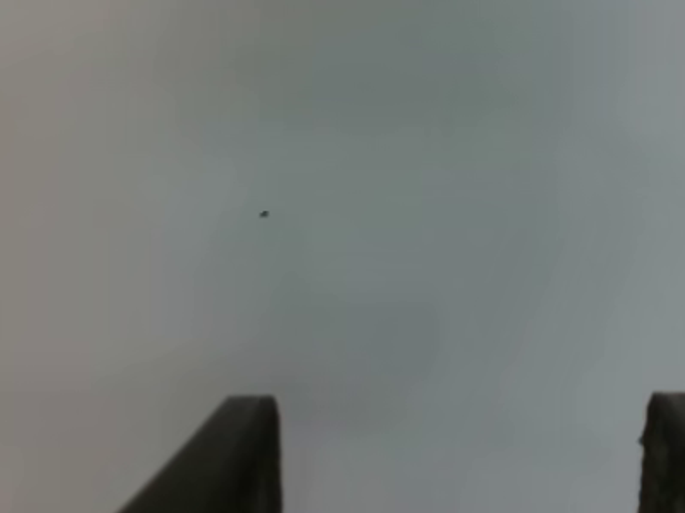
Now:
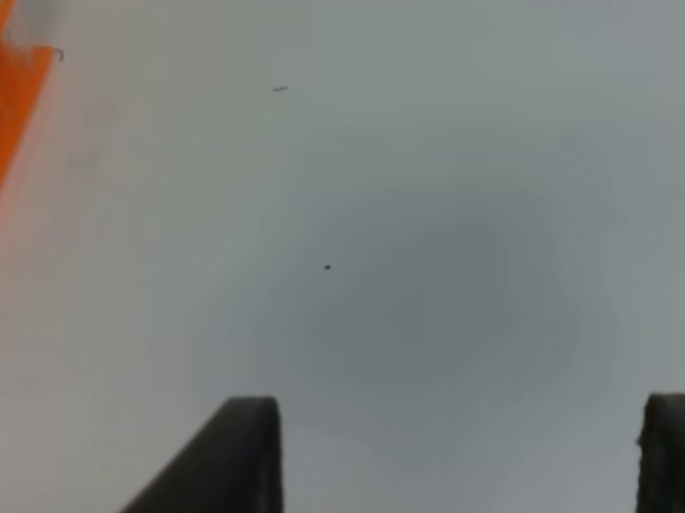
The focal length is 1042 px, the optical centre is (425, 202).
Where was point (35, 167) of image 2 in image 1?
out of view
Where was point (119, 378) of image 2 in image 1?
[25, 424]
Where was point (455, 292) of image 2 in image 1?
[456, 243]
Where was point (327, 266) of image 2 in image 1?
[276, 219]
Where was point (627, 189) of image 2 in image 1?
[678, 46]
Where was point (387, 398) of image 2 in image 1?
[384, 419]
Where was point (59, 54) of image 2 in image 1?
out of view
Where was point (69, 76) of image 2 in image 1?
out of view
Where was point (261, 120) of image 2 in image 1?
out of view
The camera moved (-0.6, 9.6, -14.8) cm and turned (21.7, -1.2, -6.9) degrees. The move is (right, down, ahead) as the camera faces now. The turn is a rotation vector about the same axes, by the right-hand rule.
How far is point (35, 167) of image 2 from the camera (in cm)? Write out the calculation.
Match in image 1: out of view, so can't triangulate
Depth by eye ≈ 51.0 cm
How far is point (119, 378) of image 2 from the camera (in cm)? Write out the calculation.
Match in image 1: (25, 424)
Lens distortion: small
Without the rotation = (25, 424) rotated by (-21.7, 1.2, 6.9) degrees = (-66, 830)
Shift in y = 830 − 378 = 452 px
Pixels from centre = 830 − 202 = 628 px
Depth = (focal length × move down − pixels from centre × move ahead) / shift = (1042 × 9.6 − 628 × (-14.8)) / 452 = (10003.2 − (-9294.4)) / 452 = 19297.6 / 452 = 42.7 cm
